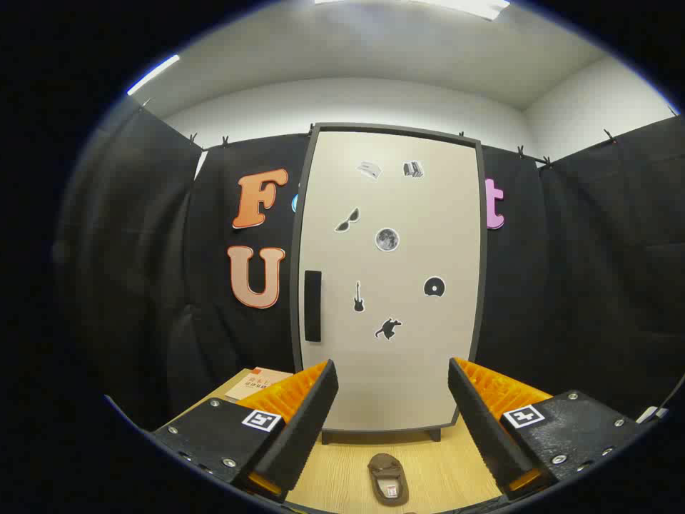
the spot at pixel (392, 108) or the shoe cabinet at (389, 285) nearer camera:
The shoe cabinet at (389, 285)
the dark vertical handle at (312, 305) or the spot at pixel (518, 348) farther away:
The spot at pixel (518, 348)
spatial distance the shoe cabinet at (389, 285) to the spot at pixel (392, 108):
133.5 cm
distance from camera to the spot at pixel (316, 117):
114.6 cm
